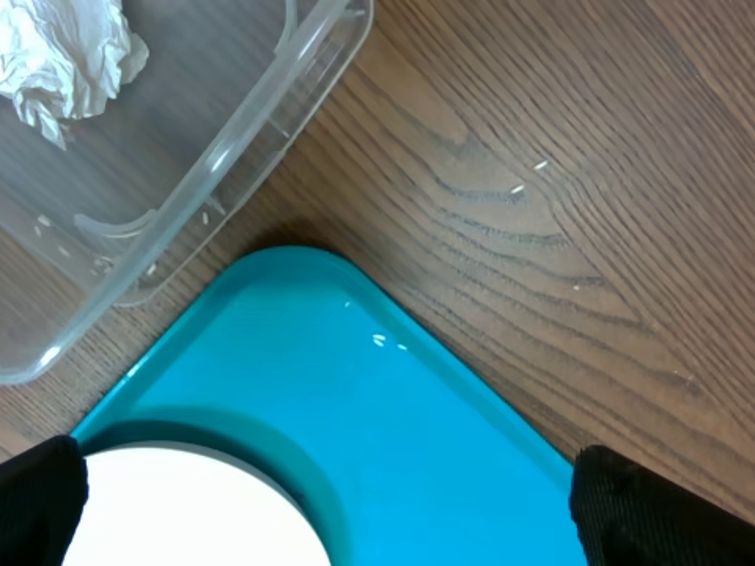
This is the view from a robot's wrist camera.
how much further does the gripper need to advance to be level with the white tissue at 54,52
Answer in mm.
134 mm

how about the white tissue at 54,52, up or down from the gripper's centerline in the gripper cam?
up

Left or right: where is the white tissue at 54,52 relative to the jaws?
left

